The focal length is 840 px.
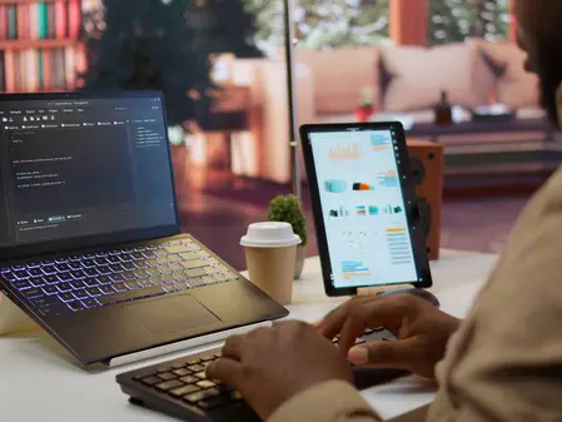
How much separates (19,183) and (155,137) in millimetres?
244

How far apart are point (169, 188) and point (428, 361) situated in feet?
1.90

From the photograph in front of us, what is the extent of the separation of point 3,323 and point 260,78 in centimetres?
518

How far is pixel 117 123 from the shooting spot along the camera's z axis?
1.32 meters

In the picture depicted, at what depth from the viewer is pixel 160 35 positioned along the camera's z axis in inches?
227

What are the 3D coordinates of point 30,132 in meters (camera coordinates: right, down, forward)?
(-0.36, -0.11, 1.23)

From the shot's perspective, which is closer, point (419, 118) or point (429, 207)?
point (429, 207)

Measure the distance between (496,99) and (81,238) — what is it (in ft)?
21.0

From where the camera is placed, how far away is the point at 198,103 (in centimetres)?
611

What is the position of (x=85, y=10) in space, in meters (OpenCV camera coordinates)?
(-1.37, -1.41, 5.96)

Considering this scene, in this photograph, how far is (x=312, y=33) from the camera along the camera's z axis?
25.5 feet

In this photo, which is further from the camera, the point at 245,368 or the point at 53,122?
the point at 53,122

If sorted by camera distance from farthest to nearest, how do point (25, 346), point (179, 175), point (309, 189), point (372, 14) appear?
point (372, 14)
point (179, 175)
point (309, 189)
point (25, 346)

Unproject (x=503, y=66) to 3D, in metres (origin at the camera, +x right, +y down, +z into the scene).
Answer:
(1.90, -1.23, 7.15)

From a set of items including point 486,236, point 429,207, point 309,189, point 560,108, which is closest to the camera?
point 560,108

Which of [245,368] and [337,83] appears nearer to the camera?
[245,368]

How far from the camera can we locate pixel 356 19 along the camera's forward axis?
7.97 metres

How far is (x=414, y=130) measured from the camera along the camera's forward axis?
6.25 meters

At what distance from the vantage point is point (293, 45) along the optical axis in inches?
70.9

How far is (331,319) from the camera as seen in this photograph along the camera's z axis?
1.03 meters

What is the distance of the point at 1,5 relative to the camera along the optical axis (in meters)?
6.27

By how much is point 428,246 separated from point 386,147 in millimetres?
303

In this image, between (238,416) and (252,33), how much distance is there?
242 inches
